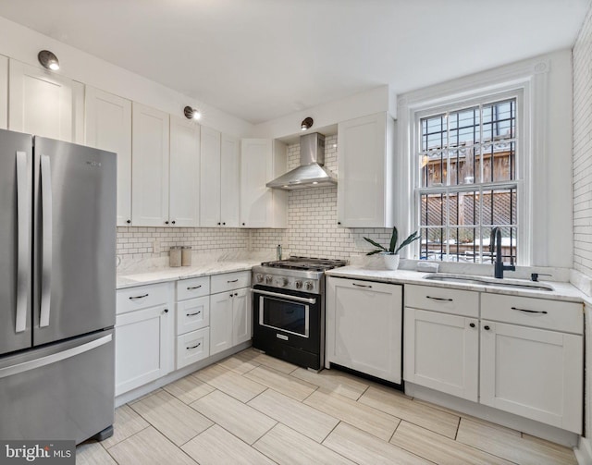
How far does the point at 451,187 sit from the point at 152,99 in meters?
3.11

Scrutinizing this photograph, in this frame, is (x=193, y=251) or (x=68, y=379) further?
(x=193, y=251)

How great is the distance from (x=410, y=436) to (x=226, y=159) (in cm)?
323

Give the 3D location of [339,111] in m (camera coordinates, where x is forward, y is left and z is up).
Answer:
(3.26, -0.48, 1.35)

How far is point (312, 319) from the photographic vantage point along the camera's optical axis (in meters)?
2.87

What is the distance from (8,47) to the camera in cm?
202

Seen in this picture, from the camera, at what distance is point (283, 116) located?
3744 millimetres

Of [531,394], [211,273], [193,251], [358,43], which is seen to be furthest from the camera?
[193,251]

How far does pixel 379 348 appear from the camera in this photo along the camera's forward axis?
8.46ft

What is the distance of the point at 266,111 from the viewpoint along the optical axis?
3609mm

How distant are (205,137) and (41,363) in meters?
2.54

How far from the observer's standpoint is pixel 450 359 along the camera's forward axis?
2.24 m

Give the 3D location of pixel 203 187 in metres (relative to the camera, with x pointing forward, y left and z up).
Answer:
(3.31, 1.04, 0.51)

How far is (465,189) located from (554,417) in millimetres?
1930

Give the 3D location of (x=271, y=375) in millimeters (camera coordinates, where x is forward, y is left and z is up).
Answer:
(2770, 232, -1358)

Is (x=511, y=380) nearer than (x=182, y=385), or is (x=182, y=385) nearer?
(x=511, y=380)

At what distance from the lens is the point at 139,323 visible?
7.62 feet

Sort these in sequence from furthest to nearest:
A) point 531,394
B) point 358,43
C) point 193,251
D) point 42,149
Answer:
1. point 193,251
2. point 358,43
3. point 531,394
4. point 42,149

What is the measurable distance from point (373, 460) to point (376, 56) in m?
2.95

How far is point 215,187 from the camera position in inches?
135

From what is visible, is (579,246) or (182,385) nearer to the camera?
(579,246)

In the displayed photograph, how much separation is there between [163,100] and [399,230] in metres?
2.78

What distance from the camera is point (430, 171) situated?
315 centimetres
